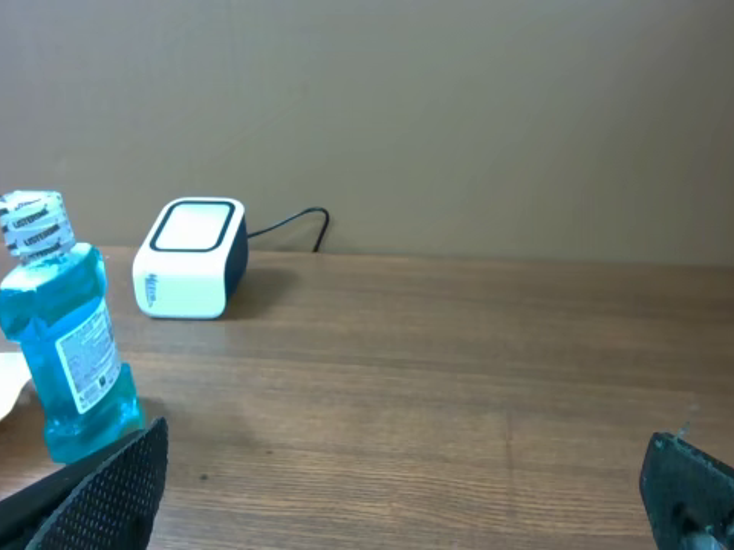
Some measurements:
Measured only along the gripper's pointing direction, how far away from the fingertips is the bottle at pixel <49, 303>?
16.9 centimetres

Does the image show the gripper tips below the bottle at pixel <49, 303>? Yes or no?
Yes

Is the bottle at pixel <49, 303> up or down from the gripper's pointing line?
Down

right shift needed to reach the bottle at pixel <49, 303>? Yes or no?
No

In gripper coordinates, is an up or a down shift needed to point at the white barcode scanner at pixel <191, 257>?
Down

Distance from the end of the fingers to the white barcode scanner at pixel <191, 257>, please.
43.3 centimetres

